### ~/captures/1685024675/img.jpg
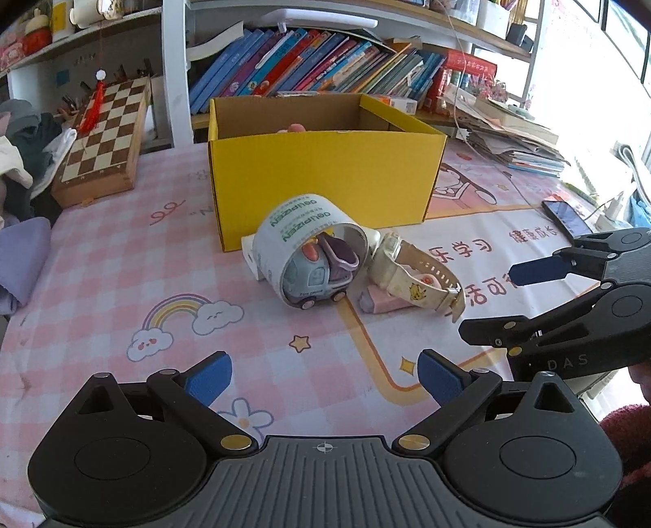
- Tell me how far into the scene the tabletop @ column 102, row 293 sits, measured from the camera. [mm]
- 241 mm
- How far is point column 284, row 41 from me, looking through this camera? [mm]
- 491 mm
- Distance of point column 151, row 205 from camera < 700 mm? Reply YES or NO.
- YES
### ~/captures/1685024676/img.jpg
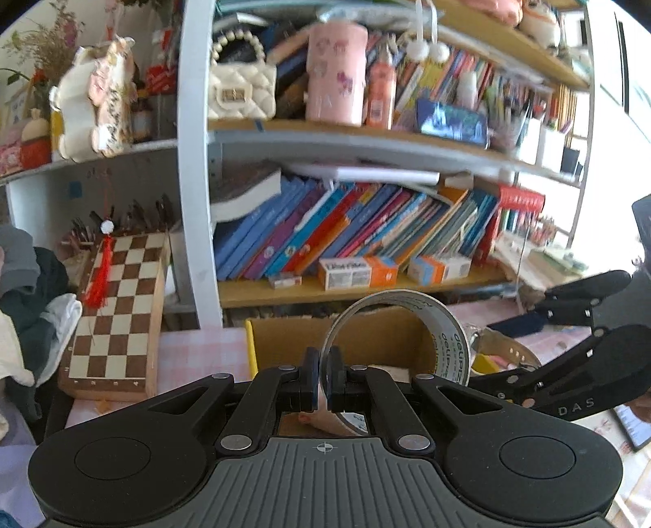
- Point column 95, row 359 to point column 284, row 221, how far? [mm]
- 385 mm
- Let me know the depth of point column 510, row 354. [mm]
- 208 mm
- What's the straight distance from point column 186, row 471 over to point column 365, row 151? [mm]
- 710 mm
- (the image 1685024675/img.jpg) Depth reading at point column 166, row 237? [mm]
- 306 mm
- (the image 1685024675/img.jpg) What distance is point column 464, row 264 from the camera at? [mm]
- 314 mm
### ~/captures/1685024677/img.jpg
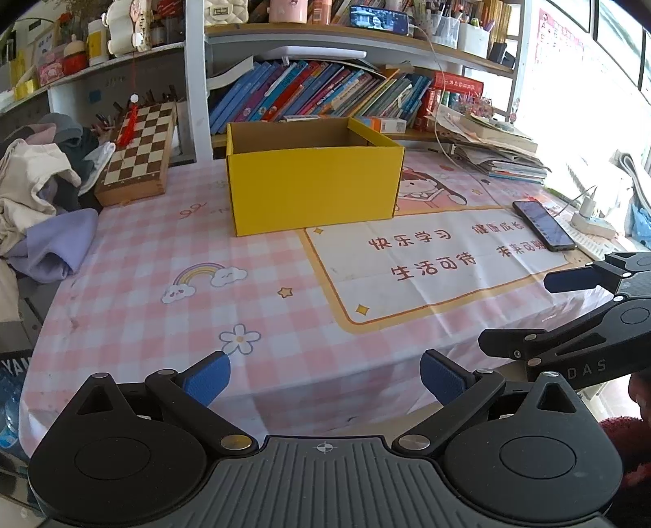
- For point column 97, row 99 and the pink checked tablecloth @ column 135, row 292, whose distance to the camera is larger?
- point column 97, row 99
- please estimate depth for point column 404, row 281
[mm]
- 349 mm
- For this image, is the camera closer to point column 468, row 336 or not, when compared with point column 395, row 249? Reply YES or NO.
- YES
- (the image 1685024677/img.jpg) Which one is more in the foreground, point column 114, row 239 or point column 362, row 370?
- point column 362, row 370
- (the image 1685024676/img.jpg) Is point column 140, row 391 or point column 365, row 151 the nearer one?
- point column 140, row 391
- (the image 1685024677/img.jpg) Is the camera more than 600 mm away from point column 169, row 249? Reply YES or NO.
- NO
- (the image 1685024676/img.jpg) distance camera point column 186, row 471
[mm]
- 47 mm
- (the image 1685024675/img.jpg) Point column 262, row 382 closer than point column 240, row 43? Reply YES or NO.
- YES
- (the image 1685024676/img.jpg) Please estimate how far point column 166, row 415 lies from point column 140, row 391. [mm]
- 310 mm
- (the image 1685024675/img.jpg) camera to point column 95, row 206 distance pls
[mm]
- 348 mm
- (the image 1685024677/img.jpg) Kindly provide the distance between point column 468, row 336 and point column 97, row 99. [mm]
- 1130 mm
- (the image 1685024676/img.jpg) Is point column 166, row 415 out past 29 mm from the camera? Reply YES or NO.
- YES
